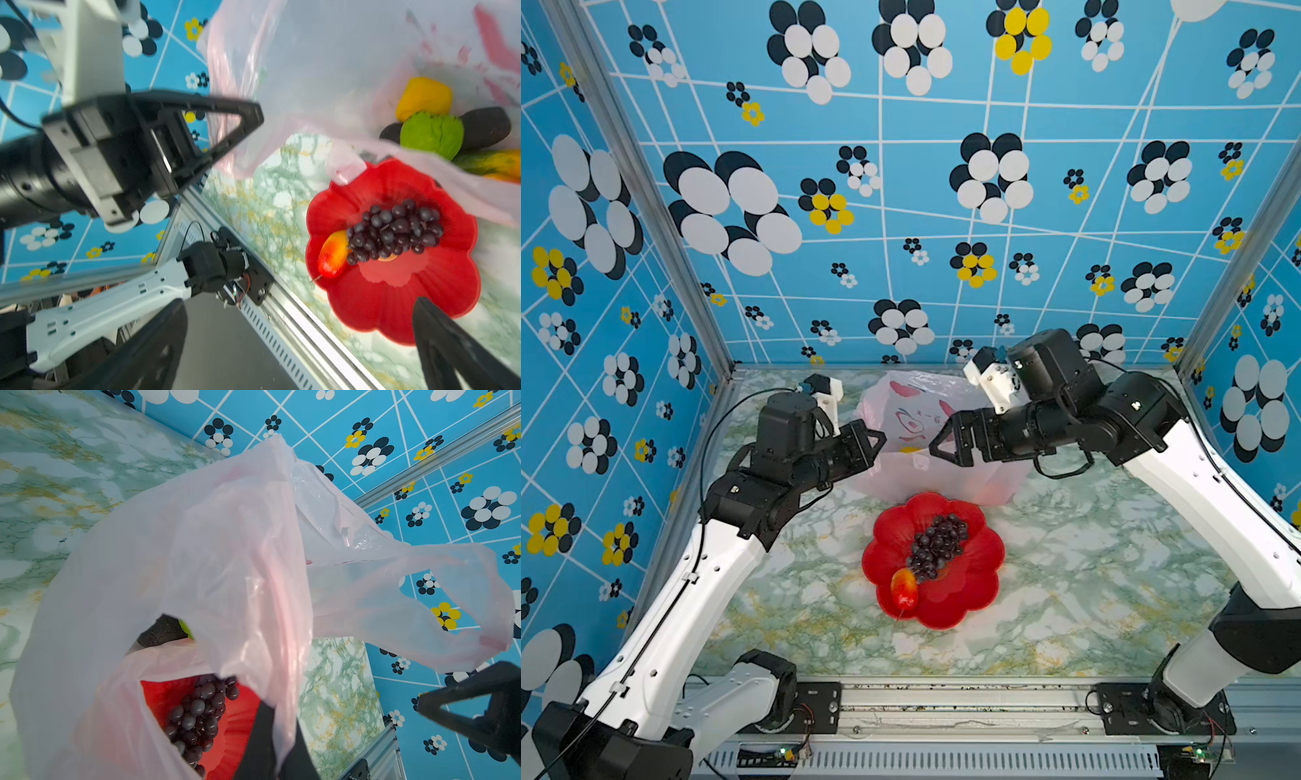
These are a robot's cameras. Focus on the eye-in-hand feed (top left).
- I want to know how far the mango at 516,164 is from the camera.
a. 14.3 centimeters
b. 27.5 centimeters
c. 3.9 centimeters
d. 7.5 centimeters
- b. 27.5 centimeters
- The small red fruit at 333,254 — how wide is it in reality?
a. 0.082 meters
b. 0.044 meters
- b. 0.044 meters
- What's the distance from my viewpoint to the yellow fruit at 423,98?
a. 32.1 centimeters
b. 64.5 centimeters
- a. 32.1 centimeters
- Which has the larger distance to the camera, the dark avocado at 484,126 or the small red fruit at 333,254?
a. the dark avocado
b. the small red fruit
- b. the small red fruit
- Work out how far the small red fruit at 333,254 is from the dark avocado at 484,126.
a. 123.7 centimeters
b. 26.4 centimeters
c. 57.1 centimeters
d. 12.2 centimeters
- b. 26.4 centimeters
